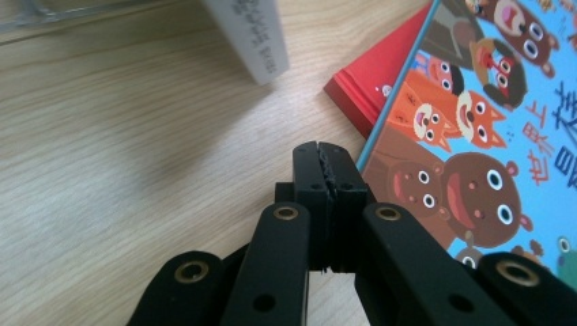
Find the real distance, not the image one, between the red book at (370, 75) and point (242, 69). Use cm. Return JSON. -> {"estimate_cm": 6.0}
Give me the range from the camera to the red book at (370, 75). Use cm. Return JSON. -> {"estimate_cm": 13.9}
Tell me the distance from the camera to point (154, 163). Use cm. Return JSON. -> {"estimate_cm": 10.7}
What depth would a depth sensor at the camera report for point (67, 242)? Use cm. Return JSON. -> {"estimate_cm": 9.2}
Pick the farther one: point (275, 170) or point (215, 265). Return JSON. -> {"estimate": "point (275, 170)"}
Point (215, 265) is how far from point (154, 163)? Use cm. Return JSON. -> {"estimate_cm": 6.1}
